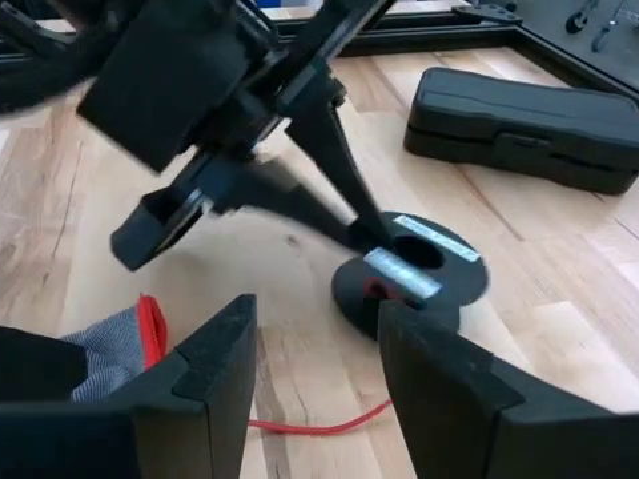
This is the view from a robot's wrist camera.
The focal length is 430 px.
(1) Which side edge, right or left, could the black case at 566,135 reach only after the longer sideways trip?
Solution: Left.
(2) Cropping away the half of the image with the black case at 566,135, which half would be kept, right or left?
Solution: Left.
